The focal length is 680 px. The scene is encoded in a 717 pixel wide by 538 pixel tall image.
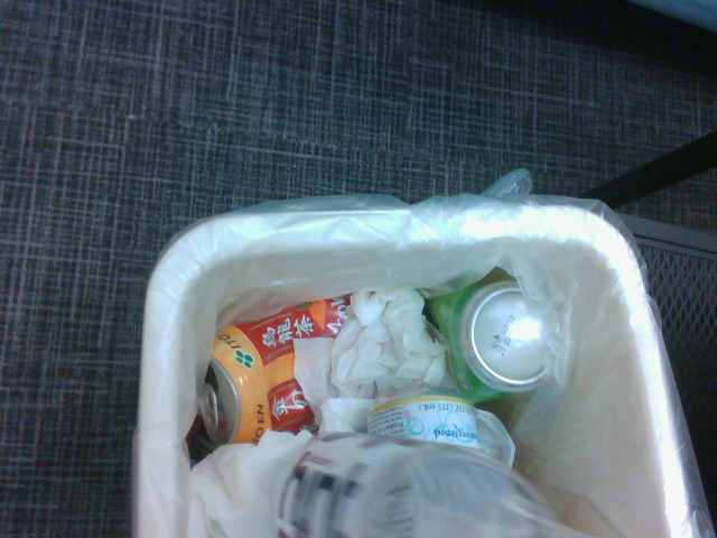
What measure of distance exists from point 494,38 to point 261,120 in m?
0.29

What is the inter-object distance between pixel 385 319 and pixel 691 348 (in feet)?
1.15

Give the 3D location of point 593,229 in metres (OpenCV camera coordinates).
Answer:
(0.112, -0.020, 0.325)

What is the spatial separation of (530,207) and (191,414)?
0.18 metres

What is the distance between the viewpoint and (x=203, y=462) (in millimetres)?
352

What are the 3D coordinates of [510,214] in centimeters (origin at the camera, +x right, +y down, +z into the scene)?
(7.2, -2.6, 31.9)

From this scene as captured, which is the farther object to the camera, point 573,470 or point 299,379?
point 299,379

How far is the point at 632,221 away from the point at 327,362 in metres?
0.36

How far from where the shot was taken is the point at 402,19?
762 millimetres

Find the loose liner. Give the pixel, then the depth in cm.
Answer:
(337, 230), 30.6 cm

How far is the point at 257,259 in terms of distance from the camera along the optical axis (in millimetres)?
306

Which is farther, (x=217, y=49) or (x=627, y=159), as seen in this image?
(x=627, y=159)

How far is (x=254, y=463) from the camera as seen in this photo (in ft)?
1.11

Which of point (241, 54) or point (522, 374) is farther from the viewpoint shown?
point (241, 54)

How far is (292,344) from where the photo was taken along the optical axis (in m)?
0.40

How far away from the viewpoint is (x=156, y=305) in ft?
0.92

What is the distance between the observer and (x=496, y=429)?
378mm

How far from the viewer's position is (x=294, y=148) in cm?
71.3
